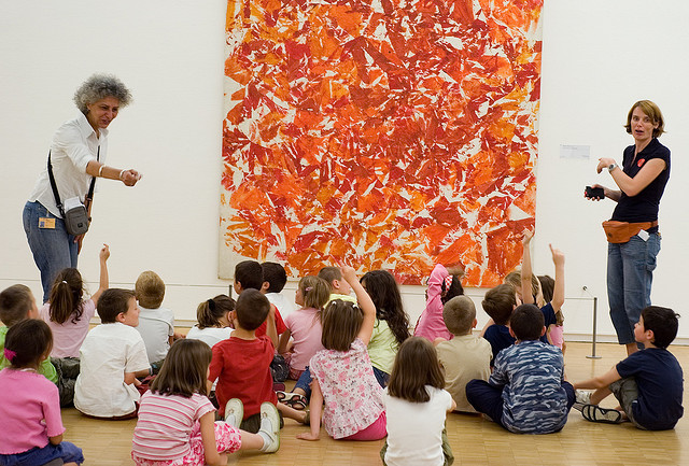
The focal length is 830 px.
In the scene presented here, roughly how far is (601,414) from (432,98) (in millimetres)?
4079

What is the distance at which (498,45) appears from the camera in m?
8.28

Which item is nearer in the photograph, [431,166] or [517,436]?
[517,436]

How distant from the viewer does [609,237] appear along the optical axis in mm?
5961

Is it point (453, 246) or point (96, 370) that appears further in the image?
point (453, 246)

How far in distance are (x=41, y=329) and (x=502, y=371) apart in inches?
103

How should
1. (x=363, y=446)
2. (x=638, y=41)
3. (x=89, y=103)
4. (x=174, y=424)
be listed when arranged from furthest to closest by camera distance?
(x=638, y=41) > (x=89, y=103) > (x=363, y=446) > (x=174, y=424)

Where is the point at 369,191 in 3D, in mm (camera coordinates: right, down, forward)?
(257, -427, 8430)

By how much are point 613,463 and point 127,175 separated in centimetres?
342

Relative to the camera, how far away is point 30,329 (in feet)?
12.4

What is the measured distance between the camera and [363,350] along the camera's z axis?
4.65m

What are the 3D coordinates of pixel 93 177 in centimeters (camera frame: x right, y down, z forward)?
(-180, -40, 593)

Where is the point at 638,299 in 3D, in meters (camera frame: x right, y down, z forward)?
(2.04, 0.46, 5.75)

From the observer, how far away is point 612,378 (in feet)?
16.5

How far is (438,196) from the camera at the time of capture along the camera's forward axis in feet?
27.6

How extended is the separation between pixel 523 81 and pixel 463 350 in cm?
392

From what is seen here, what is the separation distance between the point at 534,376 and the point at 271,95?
15.2 ft

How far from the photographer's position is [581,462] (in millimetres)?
4379

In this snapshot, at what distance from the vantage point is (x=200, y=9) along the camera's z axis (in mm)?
8414

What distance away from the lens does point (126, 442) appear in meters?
4.54

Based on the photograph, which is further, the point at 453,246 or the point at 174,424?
the point at 453,246

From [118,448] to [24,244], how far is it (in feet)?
15.7

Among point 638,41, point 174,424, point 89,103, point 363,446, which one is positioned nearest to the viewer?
point 174,424
